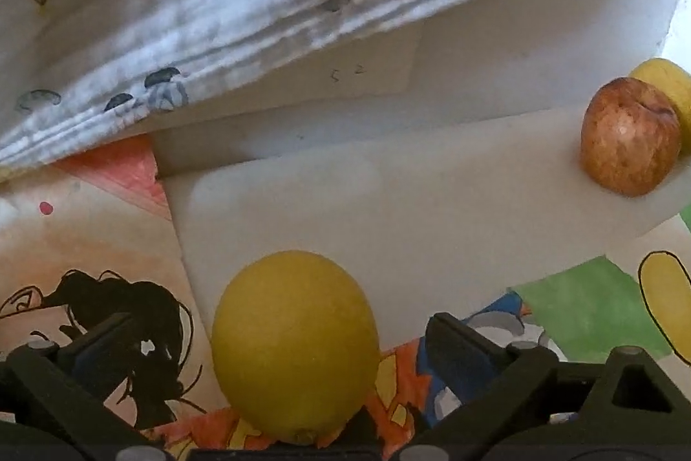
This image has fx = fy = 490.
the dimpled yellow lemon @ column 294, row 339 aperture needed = 2.0 inches
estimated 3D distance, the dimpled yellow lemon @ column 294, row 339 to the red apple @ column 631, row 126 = 8.1 inches
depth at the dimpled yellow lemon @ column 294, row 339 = 5.1 inches
